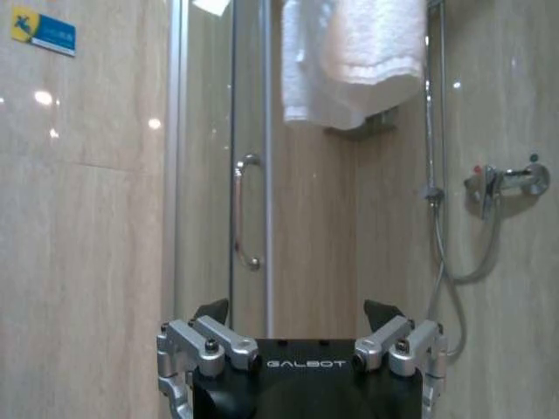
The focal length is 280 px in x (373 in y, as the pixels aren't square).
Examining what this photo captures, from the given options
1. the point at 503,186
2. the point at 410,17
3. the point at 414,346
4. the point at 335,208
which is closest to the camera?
the point at 414,346

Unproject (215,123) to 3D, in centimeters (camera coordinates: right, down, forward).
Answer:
(-21.6, -21.6, 92.0)

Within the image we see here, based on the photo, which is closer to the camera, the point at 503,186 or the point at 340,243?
the point at 503,186

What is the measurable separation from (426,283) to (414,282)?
1.84 inches

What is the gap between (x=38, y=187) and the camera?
68.3 cm

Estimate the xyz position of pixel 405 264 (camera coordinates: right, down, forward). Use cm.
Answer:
(49.7, 15.6, 113.8)

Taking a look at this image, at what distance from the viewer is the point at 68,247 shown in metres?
0.71

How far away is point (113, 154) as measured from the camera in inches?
30.68

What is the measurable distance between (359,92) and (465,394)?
3.204 ft

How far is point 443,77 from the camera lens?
3.460 ft

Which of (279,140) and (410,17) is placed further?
(279,140)

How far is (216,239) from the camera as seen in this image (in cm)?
83.0

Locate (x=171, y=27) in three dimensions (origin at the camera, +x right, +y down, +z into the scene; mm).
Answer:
(-344, -432, 882)

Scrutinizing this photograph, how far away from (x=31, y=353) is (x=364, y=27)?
2.820ft

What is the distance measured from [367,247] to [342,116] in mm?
968

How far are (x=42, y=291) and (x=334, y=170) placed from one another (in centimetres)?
106.0

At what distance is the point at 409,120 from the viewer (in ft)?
3.80

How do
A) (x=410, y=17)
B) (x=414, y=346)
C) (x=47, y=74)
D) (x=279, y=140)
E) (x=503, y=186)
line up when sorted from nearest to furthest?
(x=414, y=346) → (x=410, y=17) → (x=47, y=74) → (x=503, y=186) → (x=279, y=140)

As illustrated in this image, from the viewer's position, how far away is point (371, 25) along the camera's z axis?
333 millimetres

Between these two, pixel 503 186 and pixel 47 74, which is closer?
pixel 47 74

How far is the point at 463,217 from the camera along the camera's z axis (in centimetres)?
98.6

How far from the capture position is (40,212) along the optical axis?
68.2 centimetres

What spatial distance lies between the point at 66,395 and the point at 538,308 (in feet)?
4.23
